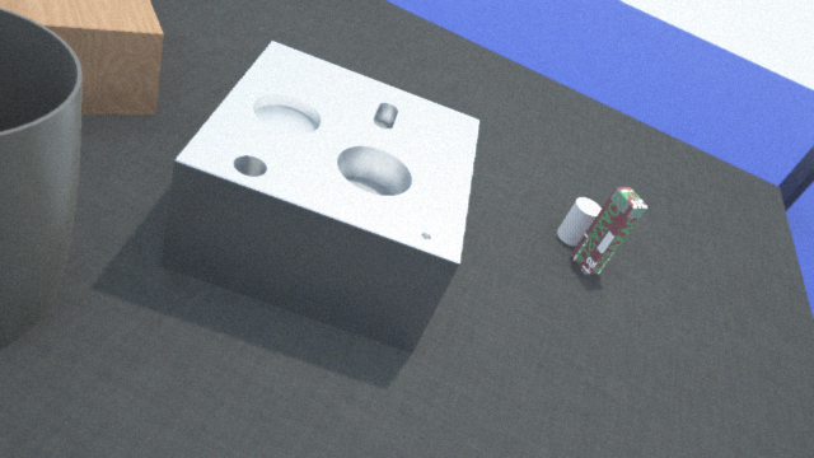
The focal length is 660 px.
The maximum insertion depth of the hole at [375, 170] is 0.7 inches.
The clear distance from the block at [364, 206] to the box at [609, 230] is 3.4 inches.
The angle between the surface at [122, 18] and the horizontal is 0°.
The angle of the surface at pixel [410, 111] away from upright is 90°.
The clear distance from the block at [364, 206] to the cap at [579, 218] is 3.1 inches.
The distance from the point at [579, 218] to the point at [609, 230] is 1.1 inches.
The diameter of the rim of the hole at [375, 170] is 1.4 inches.
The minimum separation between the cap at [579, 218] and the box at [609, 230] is 0.3 inches.
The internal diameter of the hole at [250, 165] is 0.6 inches.
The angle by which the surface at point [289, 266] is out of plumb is 0°.
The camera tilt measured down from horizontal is 38°.
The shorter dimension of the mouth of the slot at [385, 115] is 0.4 inches.
